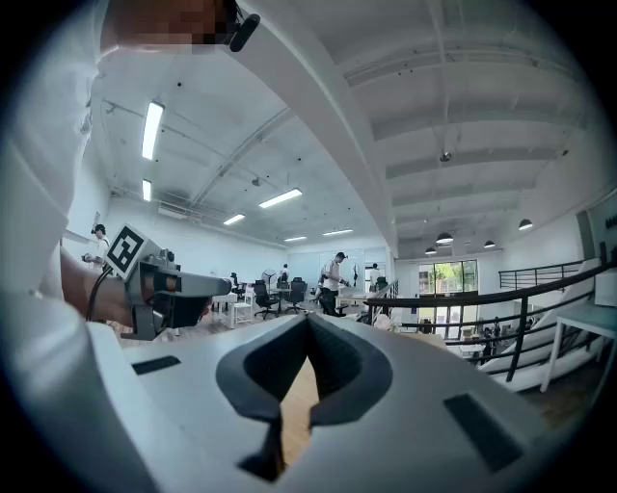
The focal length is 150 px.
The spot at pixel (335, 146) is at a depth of 95 cm.
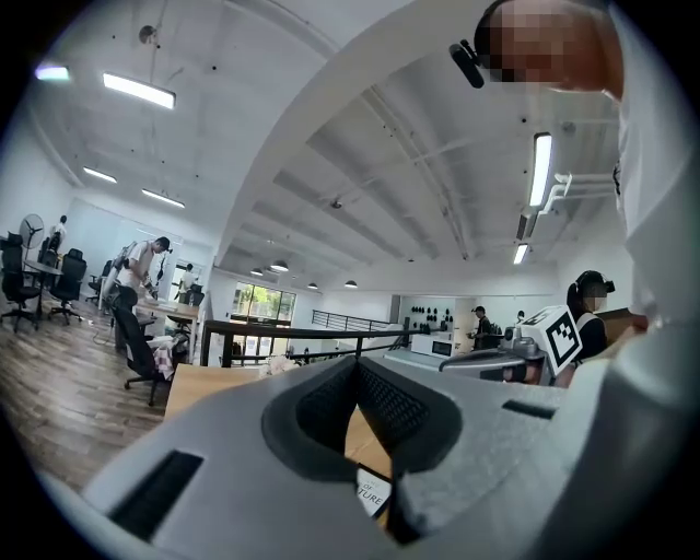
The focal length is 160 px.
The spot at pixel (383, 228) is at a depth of 465 cm.
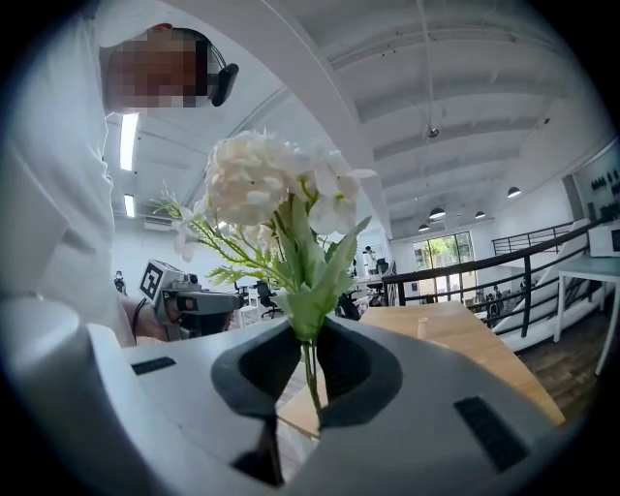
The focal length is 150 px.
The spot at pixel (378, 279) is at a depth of 272 cm.
